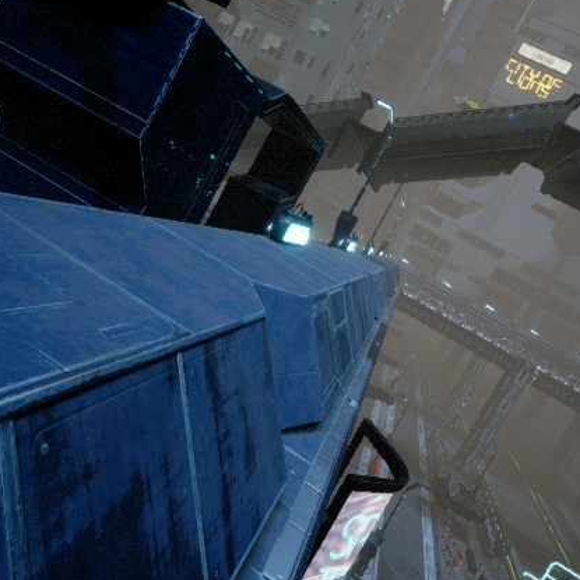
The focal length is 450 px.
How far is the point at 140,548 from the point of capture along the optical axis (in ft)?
4.27

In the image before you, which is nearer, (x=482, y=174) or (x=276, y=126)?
(x=276, y=126)

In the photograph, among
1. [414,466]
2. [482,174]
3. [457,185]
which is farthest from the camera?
[457,185]

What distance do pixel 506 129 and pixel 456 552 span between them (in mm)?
26382

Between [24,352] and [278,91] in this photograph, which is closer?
[24,352]

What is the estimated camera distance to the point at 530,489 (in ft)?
160

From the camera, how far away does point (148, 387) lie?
1.40m

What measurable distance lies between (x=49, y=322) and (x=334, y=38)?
41878 mm

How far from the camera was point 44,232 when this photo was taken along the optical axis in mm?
1914

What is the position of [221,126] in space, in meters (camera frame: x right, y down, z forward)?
(-0.66, -1.62, 4.34)

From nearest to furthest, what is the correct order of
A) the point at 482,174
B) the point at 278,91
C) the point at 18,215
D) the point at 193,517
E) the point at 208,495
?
the point at 193,517 < the point at 208,495 < the point at 18,215 < the point at 278,91 < the point at 482,174

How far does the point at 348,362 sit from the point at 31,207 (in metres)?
3.51

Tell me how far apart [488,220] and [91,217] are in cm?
8171

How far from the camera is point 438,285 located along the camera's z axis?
176 ft

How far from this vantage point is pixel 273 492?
2.29m

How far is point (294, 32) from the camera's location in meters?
37.6

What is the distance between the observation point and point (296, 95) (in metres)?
37.9

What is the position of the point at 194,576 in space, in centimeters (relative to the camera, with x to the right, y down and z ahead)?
(-29, 90, 154)

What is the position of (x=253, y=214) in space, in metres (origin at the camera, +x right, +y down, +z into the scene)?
(-0.64, -1.42, 8.22)

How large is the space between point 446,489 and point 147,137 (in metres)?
34.4

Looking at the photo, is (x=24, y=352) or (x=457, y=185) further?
(x=457, y=185)

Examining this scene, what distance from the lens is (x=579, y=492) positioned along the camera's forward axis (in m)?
53.3

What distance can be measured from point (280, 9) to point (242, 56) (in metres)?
5.67
